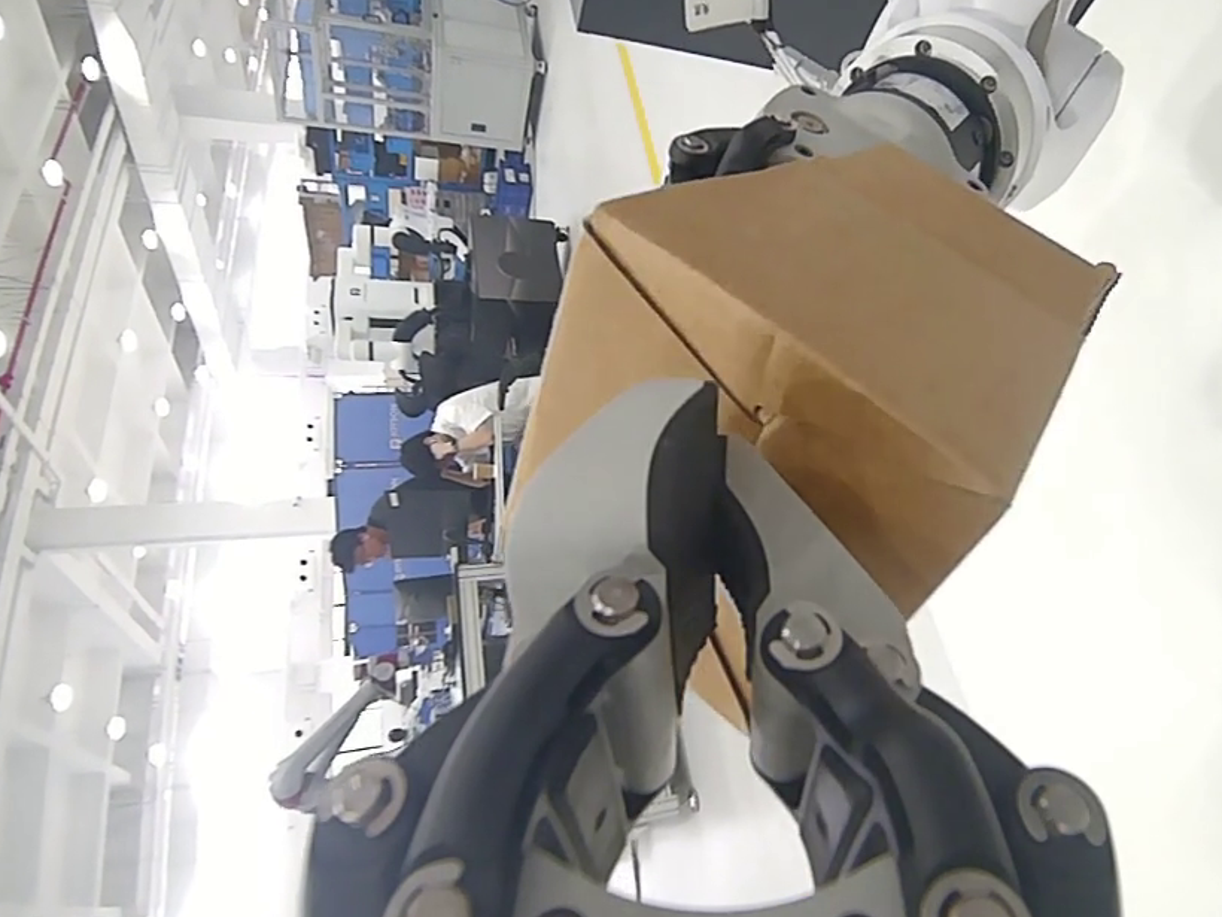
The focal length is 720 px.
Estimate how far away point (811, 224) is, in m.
0.138
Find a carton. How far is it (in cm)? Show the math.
Pixel: (854, 325)
Edges: (566, 281), (1046, 423)
Apparent span = √((1046 - 566)² + (423 - 281)²) = 501 px
Physical span ≈ 8.9 cm
Distance = focal length · physical span / apparent span = 720 · 8.9 / 501 = 12.8 cm
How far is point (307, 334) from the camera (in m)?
6.640
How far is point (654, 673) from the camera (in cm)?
8.6
